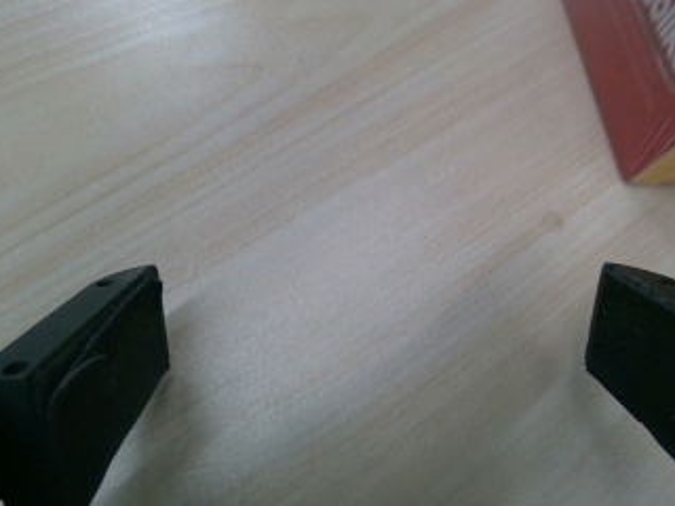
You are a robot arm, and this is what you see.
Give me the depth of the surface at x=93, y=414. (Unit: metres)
0.065 metres
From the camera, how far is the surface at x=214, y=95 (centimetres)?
13.1 centimetres
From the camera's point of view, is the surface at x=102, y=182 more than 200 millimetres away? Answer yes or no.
no
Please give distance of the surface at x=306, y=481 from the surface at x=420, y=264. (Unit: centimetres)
5.6 centimetres
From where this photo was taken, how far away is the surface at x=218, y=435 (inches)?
3.8 inches
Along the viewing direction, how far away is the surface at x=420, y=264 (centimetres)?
11.5 centimetres
